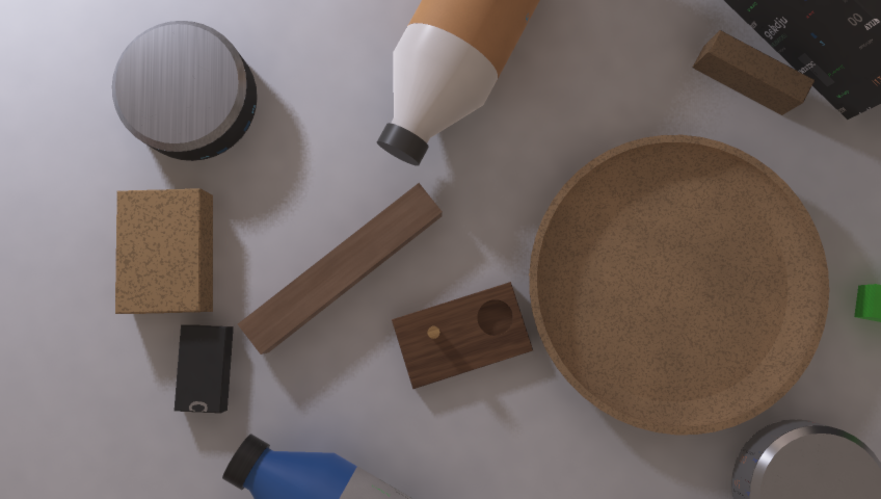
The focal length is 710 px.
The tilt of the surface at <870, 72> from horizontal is 90 deg.
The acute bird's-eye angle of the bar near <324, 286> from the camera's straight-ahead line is 50 deg.
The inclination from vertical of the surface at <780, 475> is 90 deg.
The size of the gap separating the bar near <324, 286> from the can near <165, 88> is 9.9 cm.
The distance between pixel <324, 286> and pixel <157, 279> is 10.3 cm.
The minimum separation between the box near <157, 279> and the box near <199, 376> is 0.8 cm.
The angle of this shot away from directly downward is 5 deg.
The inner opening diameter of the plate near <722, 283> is 18.0 cm.
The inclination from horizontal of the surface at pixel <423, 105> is 30 deg.
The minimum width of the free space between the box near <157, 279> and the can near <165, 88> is 2.3 cm.
